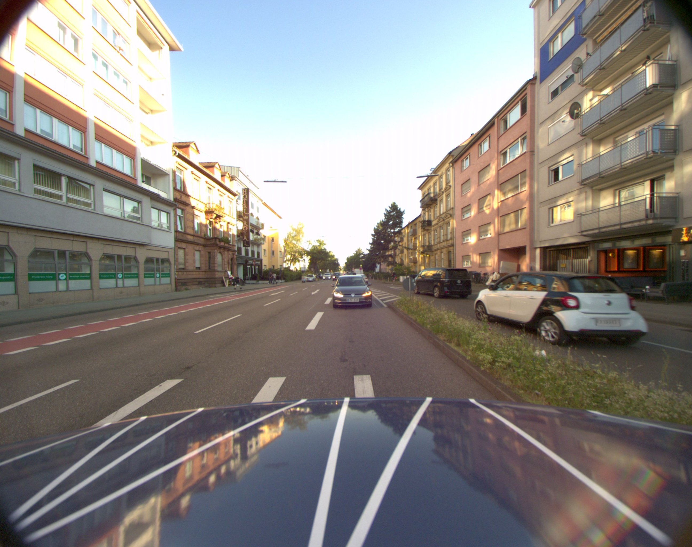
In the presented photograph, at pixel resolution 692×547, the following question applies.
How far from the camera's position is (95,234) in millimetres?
14805

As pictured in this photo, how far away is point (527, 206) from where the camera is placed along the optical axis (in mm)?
18255

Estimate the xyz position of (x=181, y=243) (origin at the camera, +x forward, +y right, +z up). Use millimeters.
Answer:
(23234, -15875, 3165)

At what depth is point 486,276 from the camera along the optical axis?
22.2 metres

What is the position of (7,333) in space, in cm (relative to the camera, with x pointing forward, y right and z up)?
(817, -1143, -194)

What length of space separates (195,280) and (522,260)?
31.6 metres

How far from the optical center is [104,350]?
19.2ft

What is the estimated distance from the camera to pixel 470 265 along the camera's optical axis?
27.9 m

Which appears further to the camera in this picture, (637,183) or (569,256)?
(569,256)

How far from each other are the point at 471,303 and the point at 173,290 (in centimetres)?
2413

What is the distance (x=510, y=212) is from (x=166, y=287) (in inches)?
1186

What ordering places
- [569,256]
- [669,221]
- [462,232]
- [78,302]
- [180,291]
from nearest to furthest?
1. [669,221]
2. [78,302]
3. [569,256]
4. [180,291]
5. [462,232]

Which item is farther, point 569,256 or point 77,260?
point 569,256

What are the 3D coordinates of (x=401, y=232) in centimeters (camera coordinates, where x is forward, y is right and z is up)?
(5030, 1114, 910)

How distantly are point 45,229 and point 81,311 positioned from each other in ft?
15.2

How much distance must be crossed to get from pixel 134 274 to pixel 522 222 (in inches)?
1179

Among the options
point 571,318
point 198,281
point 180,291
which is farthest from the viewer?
point 198,281

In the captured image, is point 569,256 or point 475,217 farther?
point 475,217

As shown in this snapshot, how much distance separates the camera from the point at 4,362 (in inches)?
207

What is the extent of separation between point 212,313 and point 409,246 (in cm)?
4902

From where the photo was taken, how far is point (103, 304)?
47.4ft

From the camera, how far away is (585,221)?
13549 millimetres

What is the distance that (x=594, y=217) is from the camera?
12957 mm
